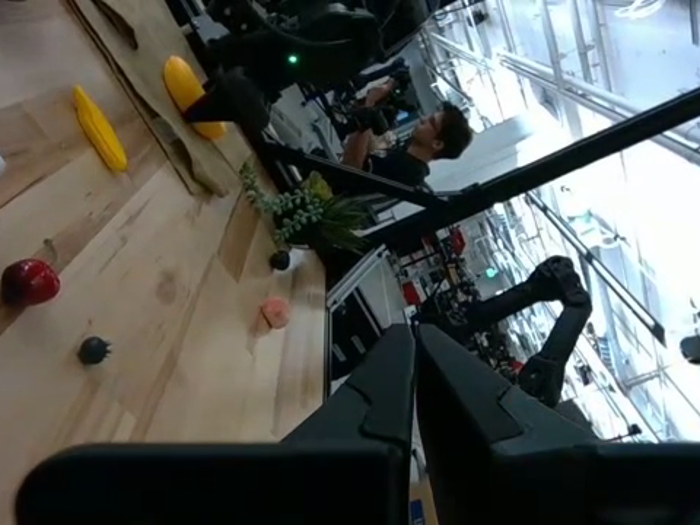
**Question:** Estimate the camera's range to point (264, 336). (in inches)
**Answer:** 19.6 inches, roughly.

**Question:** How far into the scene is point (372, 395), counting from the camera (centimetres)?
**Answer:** Looks like 7.0 centimetres.

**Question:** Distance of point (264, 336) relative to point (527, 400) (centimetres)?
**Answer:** It comes to 44.8 centimetres.

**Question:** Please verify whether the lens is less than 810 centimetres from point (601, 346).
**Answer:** yep

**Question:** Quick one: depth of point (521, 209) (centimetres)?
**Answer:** It's roughly 449.7 centimetres from the lens.

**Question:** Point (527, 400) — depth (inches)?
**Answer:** About 2.7 inches.

